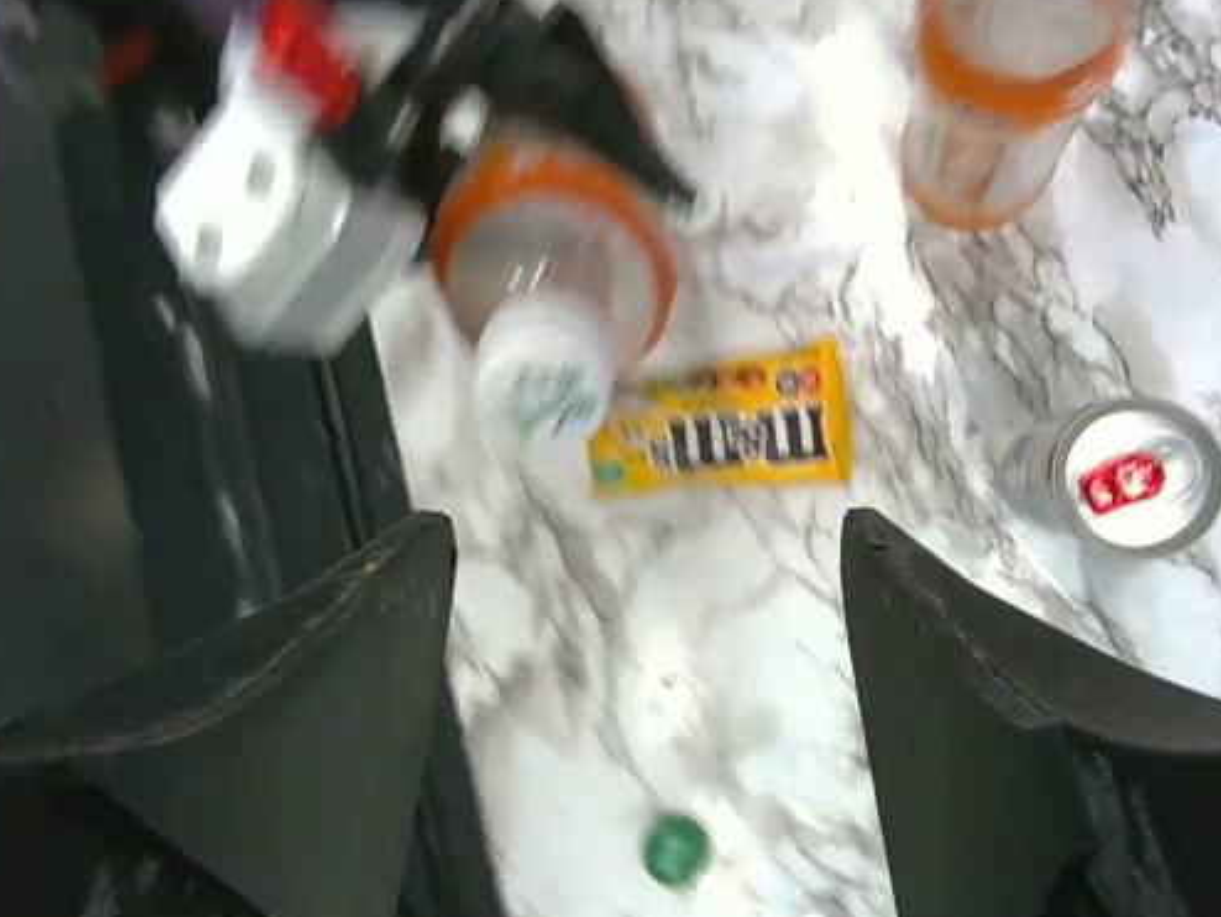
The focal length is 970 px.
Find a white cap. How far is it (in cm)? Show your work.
Location: (542, 357)
Opposite edges: (545, 292), (545, 448)
Size in pixels = 448 - 292 = 156 px
Real size ~ 3.4 cm
Depth = focal length * real size / size in pixels = 970 * 3.4 / 156 = 21.1 cm
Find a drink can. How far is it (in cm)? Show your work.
Location: (1125, 473)
Opposite edges: (1114, 401), (1114, 552)
Size in pixels = 552 - 401 = 151 px
Real size ~ 4.7 cm
Depth = focal length * real size / size in pixels = 970 * 4.7 / 151 = 30.2 cm
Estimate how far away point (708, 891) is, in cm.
44.9
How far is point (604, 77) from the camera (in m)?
0.288
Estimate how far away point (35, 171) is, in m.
0.550
